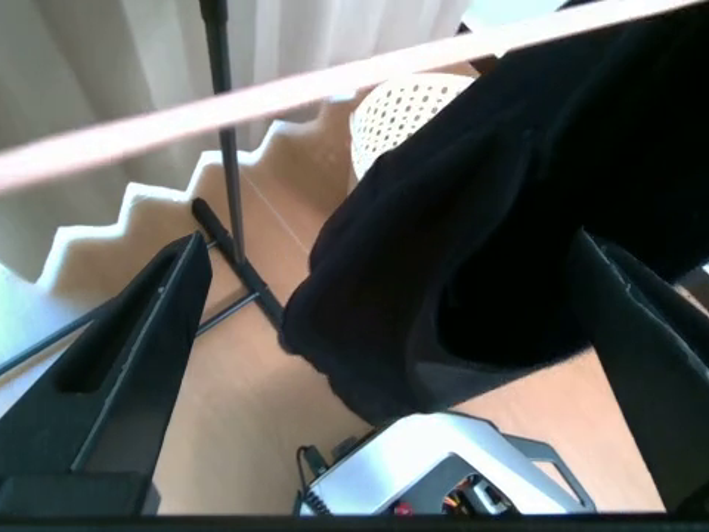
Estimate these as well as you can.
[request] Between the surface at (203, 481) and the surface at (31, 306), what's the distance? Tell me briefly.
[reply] Estimated: 54.4 cm.
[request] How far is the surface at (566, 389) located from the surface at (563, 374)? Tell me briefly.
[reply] Roughly 3.7 cm.
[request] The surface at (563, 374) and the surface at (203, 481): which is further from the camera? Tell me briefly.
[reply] The surface at (563, 374).
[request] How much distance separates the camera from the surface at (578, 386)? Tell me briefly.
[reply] Looks like 120.2 cm.
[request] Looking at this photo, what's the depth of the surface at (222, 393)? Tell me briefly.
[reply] Maybe 104.9 cm.
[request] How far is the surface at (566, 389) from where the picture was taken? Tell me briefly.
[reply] 119.4 cm.
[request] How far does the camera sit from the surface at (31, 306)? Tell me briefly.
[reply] Roughly 105.7 cm.
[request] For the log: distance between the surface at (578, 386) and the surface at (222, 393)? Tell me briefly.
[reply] I'd say 86.6 cm.
